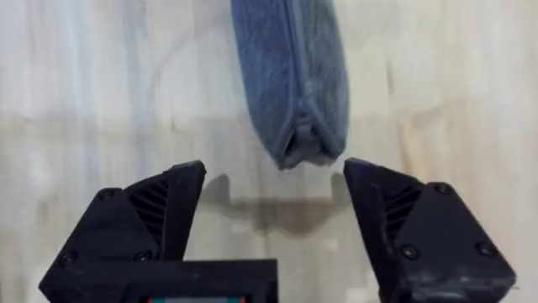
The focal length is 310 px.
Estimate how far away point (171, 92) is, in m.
0.295
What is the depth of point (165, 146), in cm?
29.1
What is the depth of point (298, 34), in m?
0.206
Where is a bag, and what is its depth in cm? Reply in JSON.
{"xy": [293, 76], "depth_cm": 21.0}
